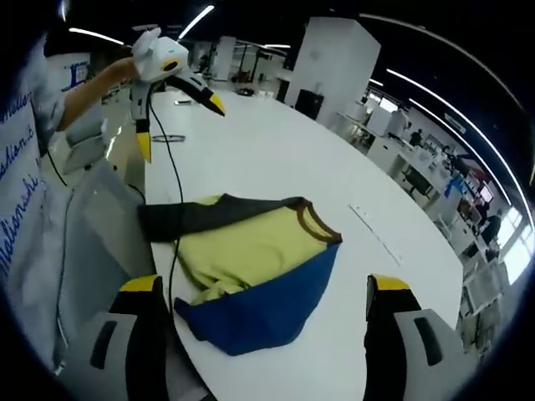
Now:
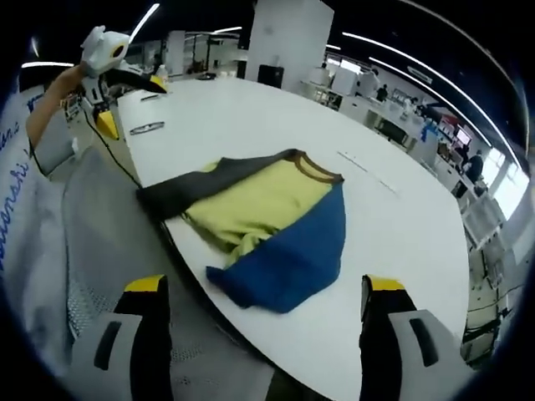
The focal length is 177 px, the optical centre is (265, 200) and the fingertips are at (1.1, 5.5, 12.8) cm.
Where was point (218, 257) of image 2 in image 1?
[190, 291]
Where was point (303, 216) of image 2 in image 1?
[282, 275]
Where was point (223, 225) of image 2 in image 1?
[200, 267]
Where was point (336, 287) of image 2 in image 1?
[290, 347]
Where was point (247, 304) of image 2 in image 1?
[202, 338]
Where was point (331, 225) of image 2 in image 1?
[307, 289]
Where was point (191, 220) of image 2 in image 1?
[177, 251]
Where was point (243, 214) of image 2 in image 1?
[223, 259]
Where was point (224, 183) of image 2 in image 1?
[218, 221]
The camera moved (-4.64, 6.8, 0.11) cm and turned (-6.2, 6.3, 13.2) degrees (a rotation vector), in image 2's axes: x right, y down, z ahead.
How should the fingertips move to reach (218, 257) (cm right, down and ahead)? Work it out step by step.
In image 1: (190, 291)
Lens distortion: too large to triangulate
Depth by eye ~ 25.7 cm
Right of the camera ~ -7.2 cm
Down from the camera ~ 8.7 cm
From the fingertips = (right, down, depth) - fingertips = (-7.2, 8.7, 25.7) - (1.1, 5.5, 12.8) = (-8.3, 3.2, 12.9) cm
Between the fingers? no
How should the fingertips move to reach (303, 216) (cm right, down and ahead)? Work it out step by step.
In image 1: (282, 275)
Lens distortion: too large to triangulate
Depth by eye ~ 31.5 cm
Right of the camera = (x - centre x) * depth / focal length = (303 - 265) * 31.5 / 177 = 6.8 cm
Down from the camera = (y - centre y) * depth / focal length = (216 - 200) * 31.5 / 177 = 2.8 cm
From the fingertips = (right, down, depth) - fingertips = (6.8, 2.8, 31.5) - (1.1, 5.5, 12.8) = (5.7, -2.7, 18.7) cm
Between the fingers? no
